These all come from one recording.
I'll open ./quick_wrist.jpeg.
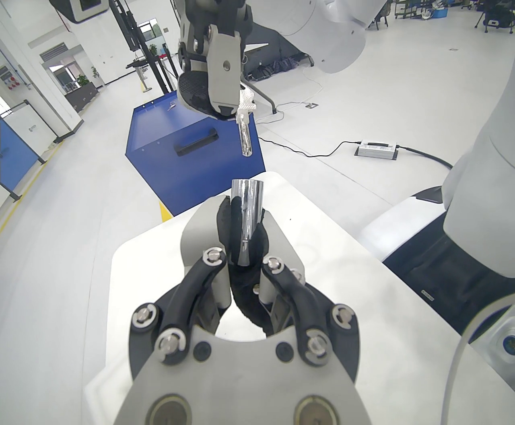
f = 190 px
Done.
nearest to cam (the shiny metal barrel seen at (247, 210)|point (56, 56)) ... the shiny metal barrel seen at (247, 210)
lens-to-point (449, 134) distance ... 1.44 m
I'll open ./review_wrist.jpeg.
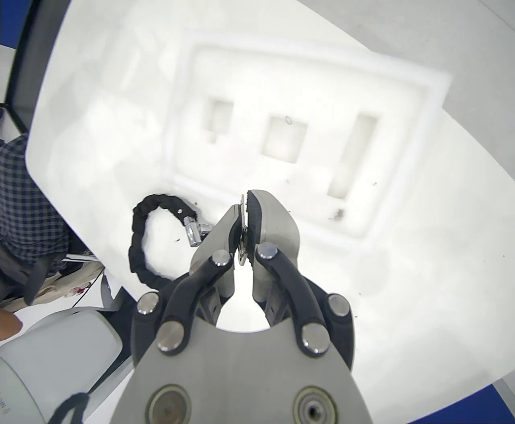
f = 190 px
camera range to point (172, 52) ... 0.28 m
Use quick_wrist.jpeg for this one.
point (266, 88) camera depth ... 3.15 m
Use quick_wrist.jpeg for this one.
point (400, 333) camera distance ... 0.29 m
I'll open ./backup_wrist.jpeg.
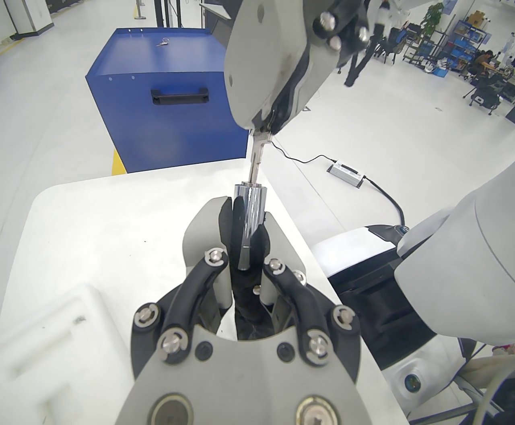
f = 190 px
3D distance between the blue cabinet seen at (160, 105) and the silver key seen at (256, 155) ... 0.50 m
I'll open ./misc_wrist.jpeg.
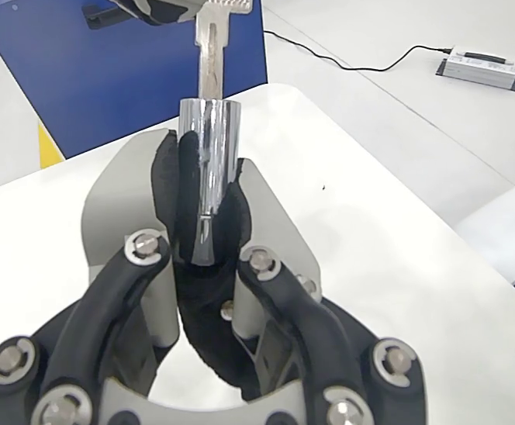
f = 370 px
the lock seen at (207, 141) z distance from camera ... 0.11 m
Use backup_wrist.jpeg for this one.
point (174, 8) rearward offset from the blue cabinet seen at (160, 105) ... 2.53 m
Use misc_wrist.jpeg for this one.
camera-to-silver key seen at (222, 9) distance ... 0.11 m
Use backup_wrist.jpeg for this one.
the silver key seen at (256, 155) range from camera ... 0.12 m
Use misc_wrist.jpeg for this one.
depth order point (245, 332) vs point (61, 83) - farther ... point (61, 83)
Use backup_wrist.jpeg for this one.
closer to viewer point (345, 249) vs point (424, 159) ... point (345, 249)
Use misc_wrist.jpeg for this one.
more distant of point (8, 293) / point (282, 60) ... point (282, 60)
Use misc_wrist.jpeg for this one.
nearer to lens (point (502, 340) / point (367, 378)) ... point (367, 378)
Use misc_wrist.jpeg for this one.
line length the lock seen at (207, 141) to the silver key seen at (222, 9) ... 0.04 m
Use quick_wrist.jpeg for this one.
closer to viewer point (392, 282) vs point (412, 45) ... point (392, 282)
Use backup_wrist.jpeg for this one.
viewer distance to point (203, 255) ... 0.09 m
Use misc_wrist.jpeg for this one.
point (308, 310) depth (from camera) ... 0.08 m
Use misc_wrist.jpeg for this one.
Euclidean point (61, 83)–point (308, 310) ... 0.58 m
